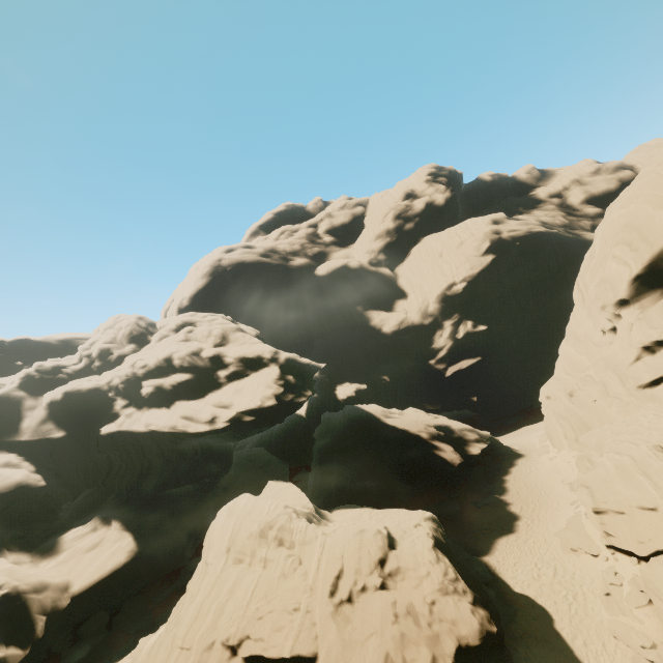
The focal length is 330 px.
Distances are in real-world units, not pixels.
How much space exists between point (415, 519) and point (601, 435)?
15871mm

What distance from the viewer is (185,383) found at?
34.3m

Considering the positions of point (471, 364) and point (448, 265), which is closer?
point (471, 364)

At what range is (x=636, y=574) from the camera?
1717cm

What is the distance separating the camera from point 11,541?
2514 centimetres

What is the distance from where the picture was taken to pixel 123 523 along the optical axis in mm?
28594

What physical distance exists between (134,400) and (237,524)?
77.3ft

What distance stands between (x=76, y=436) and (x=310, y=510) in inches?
1098

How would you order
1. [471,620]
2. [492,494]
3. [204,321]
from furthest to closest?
[204,321] → [492,494] → [471,620]

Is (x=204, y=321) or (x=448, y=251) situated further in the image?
(x=448, y=251)

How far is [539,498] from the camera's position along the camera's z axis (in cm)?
2792

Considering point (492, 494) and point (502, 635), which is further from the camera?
point (492, 494)

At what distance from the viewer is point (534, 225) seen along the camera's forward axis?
226ft

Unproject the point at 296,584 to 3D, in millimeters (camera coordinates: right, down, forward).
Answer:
(-1572, 11473, 15016)

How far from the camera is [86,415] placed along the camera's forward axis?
3588 centimetres

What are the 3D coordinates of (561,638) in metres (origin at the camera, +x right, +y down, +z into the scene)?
(11.29, 15.04, 16.23)

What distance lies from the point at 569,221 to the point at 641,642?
8447 cm

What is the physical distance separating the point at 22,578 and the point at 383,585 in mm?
23682

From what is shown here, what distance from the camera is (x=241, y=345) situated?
125ft

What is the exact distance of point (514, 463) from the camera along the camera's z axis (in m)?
35.8

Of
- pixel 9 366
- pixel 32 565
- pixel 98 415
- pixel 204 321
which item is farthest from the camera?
pixel 9 366

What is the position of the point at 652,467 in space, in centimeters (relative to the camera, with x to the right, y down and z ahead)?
(1755, 745, 1814)

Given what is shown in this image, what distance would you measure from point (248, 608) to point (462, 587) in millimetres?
9277
